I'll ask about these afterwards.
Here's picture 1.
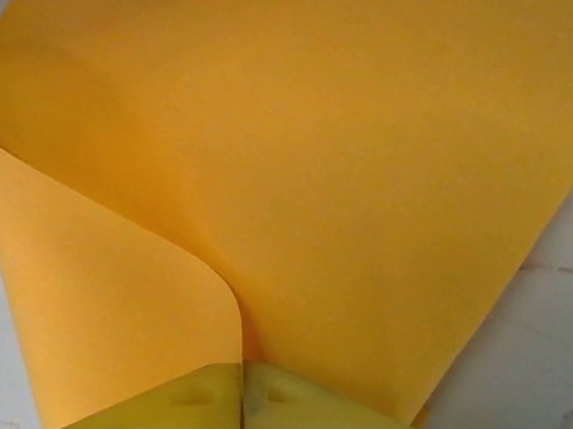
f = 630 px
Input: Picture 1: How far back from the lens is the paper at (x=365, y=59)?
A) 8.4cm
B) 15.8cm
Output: A
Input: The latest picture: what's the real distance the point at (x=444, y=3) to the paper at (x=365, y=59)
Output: 1.2cm
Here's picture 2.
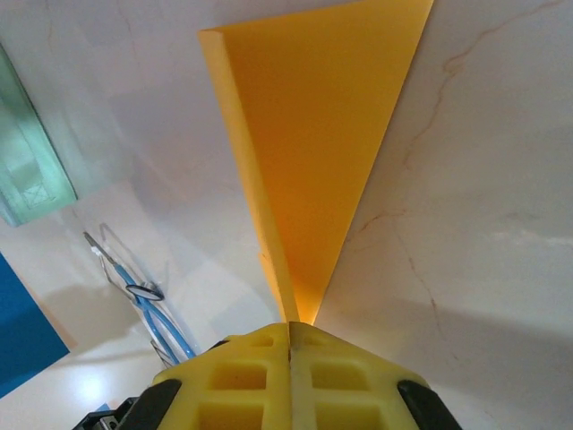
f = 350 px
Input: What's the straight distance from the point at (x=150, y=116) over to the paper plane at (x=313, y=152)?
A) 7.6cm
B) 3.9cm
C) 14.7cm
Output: C
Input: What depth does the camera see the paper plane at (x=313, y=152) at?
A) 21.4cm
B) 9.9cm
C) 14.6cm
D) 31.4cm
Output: B
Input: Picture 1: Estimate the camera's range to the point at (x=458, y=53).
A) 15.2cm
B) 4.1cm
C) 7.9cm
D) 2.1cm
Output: C
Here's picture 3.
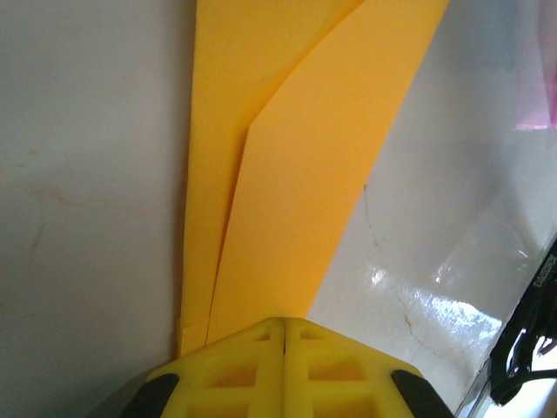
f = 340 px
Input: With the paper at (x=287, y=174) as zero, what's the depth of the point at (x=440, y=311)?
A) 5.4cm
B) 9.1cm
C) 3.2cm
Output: B
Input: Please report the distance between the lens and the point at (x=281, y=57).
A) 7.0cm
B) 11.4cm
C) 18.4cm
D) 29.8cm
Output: A
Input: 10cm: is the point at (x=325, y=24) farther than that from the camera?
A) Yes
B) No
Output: B
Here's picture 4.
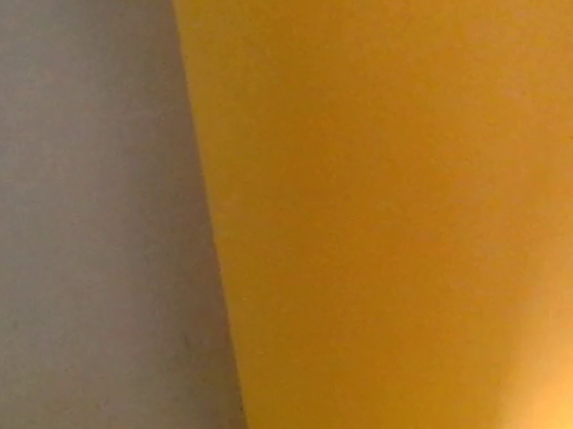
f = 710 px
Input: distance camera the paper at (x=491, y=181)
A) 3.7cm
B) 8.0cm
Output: B
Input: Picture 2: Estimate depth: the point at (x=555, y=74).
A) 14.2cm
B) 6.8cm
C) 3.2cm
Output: B
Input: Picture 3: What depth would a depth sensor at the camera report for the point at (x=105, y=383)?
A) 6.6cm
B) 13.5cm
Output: A
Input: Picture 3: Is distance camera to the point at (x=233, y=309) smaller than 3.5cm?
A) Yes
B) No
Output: B
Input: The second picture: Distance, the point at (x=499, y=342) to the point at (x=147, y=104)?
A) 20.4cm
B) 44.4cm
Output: A
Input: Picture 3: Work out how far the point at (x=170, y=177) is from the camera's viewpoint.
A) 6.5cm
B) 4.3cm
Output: A
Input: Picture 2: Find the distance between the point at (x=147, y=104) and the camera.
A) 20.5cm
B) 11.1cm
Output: A
